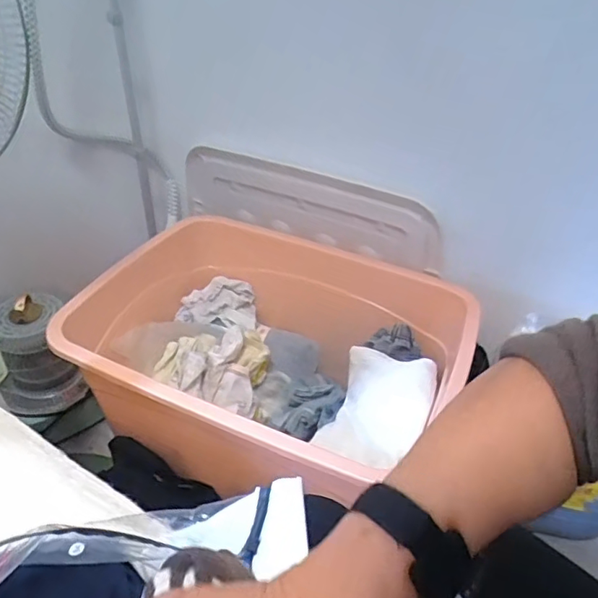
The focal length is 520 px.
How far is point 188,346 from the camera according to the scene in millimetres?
1131

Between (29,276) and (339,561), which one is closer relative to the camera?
(339,561)

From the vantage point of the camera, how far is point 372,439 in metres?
0.96

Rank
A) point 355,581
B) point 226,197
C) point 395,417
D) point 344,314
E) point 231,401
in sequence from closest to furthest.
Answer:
point 355,581, point 395,417, point 231,401, point 344,314, point 226,197

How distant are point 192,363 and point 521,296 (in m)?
0.70

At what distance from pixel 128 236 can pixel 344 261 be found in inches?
25.80

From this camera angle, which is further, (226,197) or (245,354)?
(226,197)

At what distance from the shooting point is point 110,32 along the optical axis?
120.6 centimetres

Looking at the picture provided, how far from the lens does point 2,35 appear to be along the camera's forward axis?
658mm

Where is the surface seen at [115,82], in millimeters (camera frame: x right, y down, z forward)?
(-458, -539, 1308)

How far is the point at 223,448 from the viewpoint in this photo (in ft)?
3.16

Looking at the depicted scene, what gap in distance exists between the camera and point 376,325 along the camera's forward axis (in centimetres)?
126.8

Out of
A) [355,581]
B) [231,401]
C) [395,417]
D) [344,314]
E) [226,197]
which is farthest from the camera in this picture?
[226,197]

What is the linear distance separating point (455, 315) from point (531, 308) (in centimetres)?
15.9

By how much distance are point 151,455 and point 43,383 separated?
1.171 ft

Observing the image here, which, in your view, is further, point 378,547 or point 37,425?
point 37,425

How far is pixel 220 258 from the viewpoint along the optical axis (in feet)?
4.33

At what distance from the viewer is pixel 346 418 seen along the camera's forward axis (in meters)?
1.00

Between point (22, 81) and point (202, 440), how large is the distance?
0.65 metres

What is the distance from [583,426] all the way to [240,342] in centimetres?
93.3

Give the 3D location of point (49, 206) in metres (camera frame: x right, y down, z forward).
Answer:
(-0.641, -0.239, 1.349)

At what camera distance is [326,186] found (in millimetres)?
1253

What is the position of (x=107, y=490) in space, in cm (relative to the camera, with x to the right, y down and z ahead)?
(-23.6, 23.7, 64.8)
